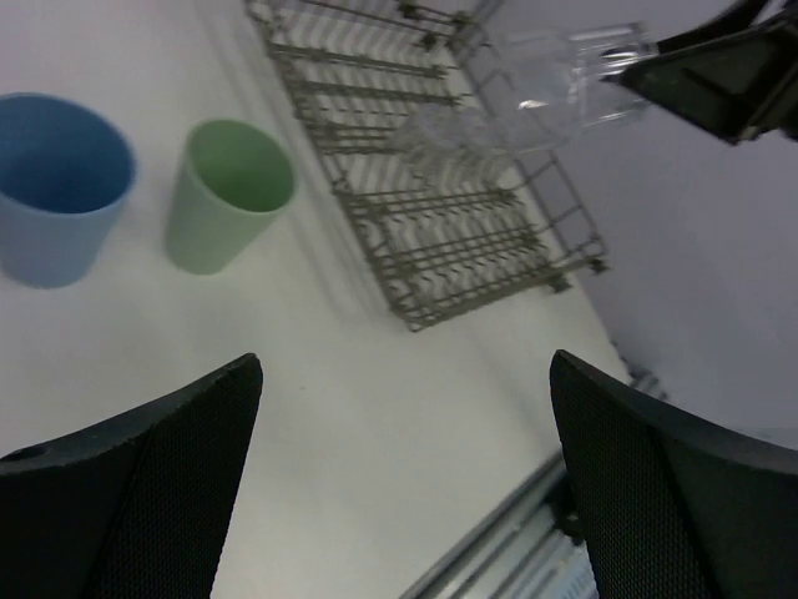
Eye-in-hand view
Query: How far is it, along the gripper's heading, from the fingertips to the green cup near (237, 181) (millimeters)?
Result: The green cup near (237, 181) is 268 mm ahead.
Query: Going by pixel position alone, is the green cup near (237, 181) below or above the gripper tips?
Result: In the photo, the green cup near (237, 181) is above the gripper tips.
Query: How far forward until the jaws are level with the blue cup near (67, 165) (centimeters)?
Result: 20.8 cm in the pointing direction.
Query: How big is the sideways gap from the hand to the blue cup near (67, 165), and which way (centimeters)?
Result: Approximately 23.5 cm to the left.
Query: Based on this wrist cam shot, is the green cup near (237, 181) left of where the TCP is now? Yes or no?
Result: Yes.
